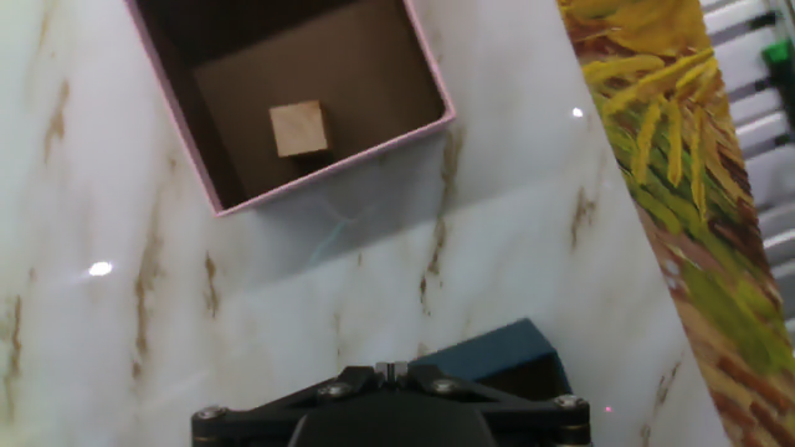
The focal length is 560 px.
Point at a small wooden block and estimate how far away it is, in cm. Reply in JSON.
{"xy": [296, 118], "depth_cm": 34.2}
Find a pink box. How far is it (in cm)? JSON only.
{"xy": [250, 56], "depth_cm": 36.9}
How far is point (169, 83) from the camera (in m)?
0.315
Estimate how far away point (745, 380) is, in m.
0.385
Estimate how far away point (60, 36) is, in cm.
37.1
